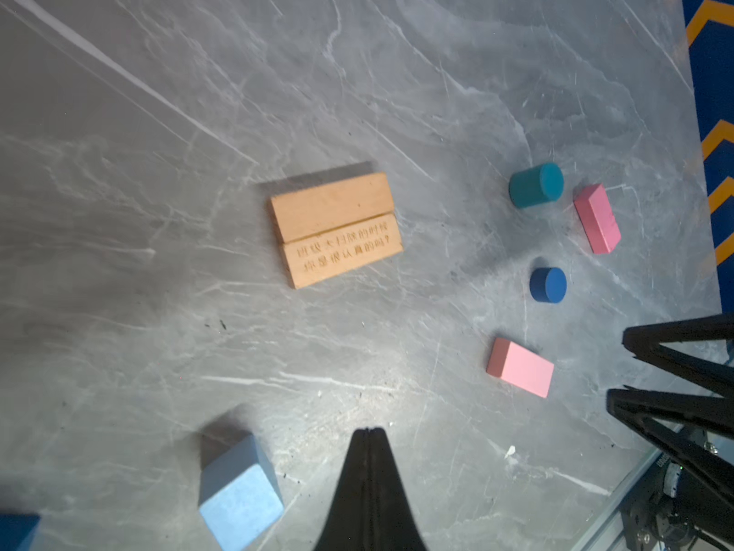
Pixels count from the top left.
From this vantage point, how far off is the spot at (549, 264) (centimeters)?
29.1 centimetres

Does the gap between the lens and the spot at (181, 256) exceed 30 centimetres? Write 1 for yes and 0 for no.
0

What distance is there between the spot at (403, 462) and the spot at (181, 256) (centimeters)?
19.1 centimetres

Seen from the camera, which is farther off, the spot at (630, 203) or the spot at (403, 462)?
the spot at (630, 203)

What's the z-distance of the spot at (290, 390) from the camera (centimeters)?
18.7 centimetres

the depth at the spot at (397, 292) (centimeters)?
21.9 centimetres

